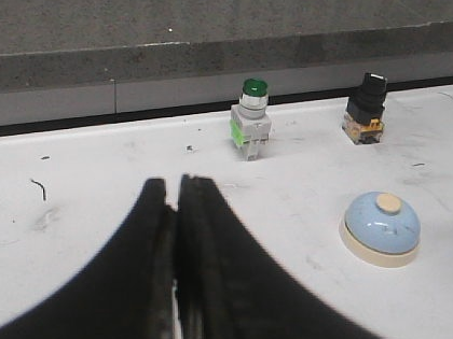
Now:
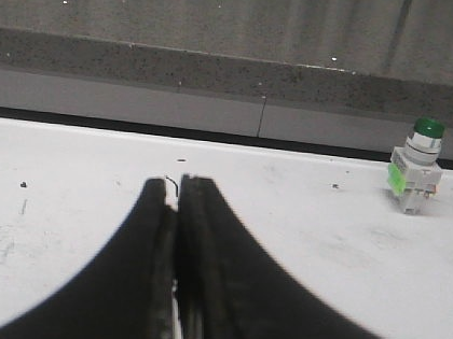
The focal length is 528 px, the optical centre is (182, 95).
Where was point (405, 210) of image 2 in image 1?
[247, 157]
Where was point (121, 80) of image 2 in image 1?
out of view
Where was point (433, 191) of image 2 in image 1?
[266, 138]
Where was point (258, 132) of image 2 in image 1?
[115, 109]
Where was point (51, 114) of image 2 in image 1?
out of view
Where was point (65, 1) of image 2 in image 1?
out of view
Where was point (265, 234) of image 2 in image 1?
hidden
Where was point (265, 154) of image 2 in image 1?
[125, 129]
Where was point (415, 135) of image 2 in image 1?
[244, 96]
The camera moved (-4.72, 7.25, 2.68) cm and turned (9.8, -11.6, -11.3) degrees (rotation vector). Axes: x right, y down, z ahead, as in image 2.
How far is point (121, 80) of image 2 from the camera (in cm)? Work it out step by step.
Match in image 1: out of view, so can't triangulate
Depth ≈ 51.6 cm
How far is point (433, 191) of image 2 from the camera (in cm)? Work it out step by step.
Match in image 1: (266, 138)
Lens distortion: small
With the camera's turn undone = (266, 138) rotated by (-9.8, 11.6, 11.3) degrees = (365, 264)
Disparity in y = 264 - 191 = 73 px
Pixels from centre = 264 - 95 = 169 px
Depth = (focal length · move down - pixels from centre · move ahead) / disparity = (528 · 7.25 - 169 · 2.68) / 73 = (3828 - 452.92) / 73 = 3375.08 / 73 = 46.2 cm
